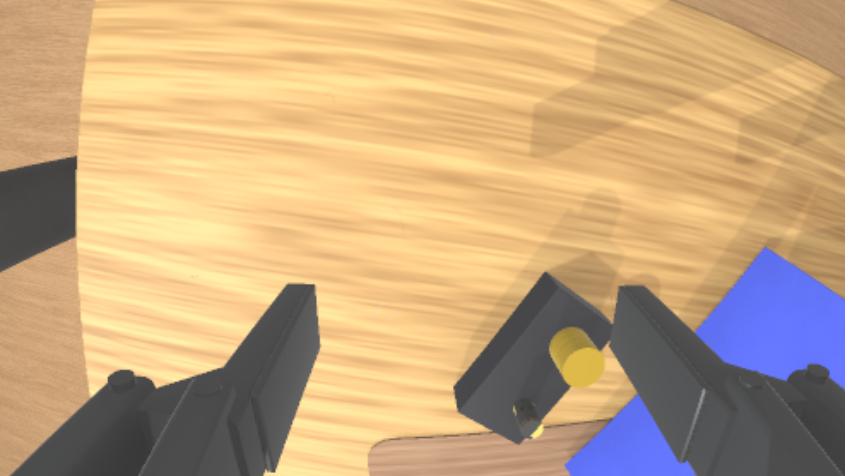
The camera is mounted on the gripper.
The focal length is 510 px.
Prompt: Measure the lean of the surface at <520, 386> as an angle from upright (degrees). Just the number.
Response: 90

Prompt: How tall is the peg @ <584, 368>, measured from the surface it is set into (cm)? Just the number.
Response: 1.8

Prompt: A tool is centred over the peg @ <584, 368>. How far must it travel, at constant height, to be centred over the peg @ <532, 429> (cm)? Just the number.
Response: 3.1

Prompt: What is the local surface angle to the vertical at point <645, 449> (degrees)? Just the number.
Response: 18

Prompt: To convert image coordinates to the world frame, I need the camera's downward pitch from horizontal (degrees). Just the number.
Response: 76

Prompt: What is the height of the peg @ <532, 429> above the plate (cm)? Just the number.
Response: 1.6

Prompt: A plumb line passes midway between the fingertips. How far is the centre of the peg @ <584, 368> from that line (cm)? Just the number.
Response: 6.1

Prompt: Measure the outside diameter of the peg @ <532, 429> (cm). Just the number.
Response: 0.9

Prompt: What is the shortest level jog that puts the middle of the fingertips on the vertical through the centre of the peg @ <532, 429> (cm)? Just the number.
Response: 7.3

